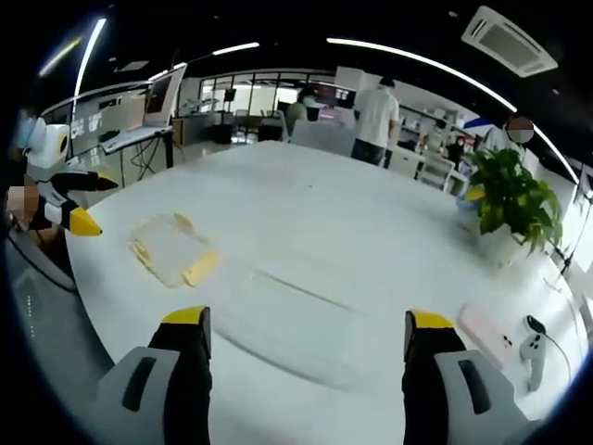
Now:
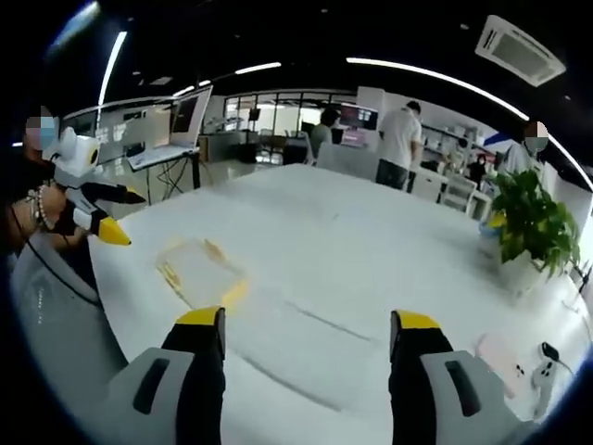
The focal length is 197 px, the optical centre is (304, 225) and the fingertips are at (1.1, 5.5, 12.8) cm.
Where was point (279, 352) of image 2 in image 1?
[254, 324]
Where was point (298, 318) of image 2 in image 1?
[273, 288]
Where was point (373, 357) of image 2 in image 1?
[354, 327]
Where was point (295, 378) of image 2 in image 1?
[274, 352]
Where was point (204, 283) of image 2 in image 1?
[174, 256]
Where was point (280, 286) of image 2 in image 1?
[252, 257]
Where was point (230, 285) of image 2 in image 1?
[199, 255]
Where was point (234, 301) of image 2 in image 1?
[204, 271]
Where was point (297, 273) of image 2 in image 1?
[270, 243]
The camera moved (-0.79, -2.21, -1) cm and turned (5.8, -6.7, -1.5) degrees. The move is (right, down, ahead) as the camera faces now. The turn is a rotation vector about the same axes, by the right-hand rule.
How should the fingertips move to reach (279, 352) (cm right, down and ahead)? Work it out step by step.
Same point in image 1: (254, 324)
Lens distortion: too large to triangulate
Depth ≈ 20.2 cm
Right of the camera ≈ -3.0 cm
Down from the camera ≈ 15.5 cm
Offset = (right, down, depth) - fingertips = (-3.0, 15.5, 20.2) - (1.1, 5.5, 12.8) = (-4.1, 10.0, 7.4) cm
Between the fingers? no
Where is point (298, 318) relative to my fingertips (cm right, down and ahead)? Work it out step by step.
Same point in image 1: (273, 288)
Lens distortion: small
Without the rotation = (273, 288) rotated by (-5.8, 6.7, 1.5) degrees = (294, 309)
Shift in y = 309 - 318 = -9 px, too small to triangulate
Depth ≈ 25.3 cm
Right of the camera ≈ -0.8 cm
Down from the camera ≈ 12.9 cm
Offset = (right, down, depth) - fingertips = (-0.8, 12.9, 25.3) - (1.1, 5.5, 12.8) = (-1.9, 7.4, 12.5) cm
Between the fingers? no
